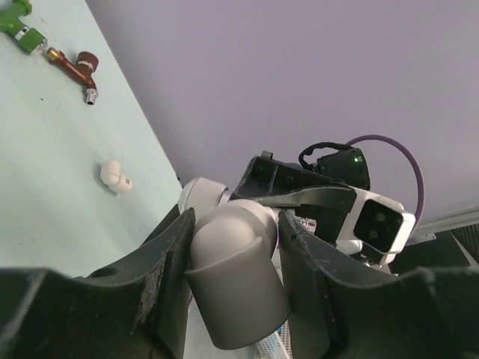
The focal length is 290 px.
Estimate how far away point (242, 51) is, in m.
0.727
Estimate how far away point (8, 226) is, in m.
0.383
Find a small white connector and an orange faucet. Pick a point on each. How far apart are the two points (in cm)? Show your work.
Small white connector: at (118, 183), depth ≈ 55.7 cm
Orange faucet: at (80, 71), depth ≈ 56.3 cm
Gap across the image ≈ 23.1 cm
Depth gap = 56.3 - 55.7 = 0.6 cm
Straight-line distance = sqrt(gap across the image^2 + depth gap^2) = sqrt(23.1^2 + 0.6^2) = 23.1 cm
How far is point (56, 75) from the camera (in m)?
0.532
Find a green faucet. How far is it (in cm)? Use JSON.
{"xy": [31, 40], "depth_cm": 47.1}
